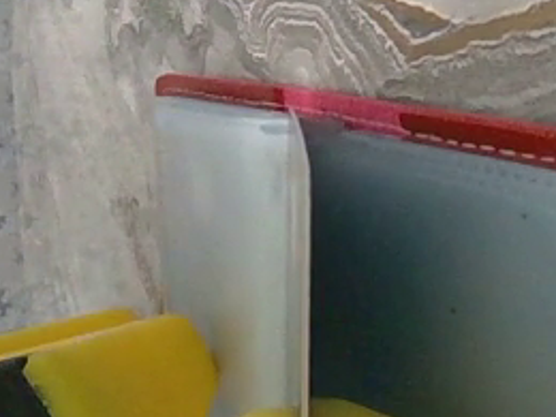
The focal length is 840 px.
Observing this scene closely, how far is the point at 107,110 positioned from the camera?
10.79 inches

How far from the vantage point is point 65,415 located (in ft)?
0.43

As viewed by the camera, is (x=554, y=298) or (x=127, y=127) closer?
(x=554, y=298)

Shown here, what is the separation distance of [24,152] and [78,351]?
0.39 meters

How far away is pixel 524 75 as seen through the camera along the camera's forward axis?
3.32 inches

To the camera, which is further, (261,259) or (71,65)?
(71,65)

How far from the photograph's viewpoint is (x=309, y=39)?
13.0 centimetres

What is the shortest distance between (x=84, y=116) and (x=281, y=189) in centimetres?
20.5

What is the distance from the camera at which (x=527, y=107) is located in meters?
0.09

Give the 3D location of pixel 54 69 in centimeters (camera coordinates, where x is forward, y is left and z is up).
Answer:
(37.5, 10.1, 6.3)

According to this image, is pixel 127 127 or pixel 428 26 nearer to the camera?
pixel 428 26

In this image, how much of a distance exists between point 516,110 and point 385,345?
35 mm

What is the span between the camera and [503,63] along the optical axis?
0.09m

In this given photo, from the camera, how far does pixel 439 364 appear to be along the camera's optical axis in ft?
0.31

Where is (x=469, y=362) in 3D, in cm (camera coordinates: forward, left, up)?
(9.0, -2.0, -1.6)

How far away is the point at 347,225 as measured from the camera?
110 millimetres

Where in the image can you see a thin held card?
[302, 259]

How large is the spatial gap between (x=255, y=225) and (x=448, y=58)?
5.1 centimetres
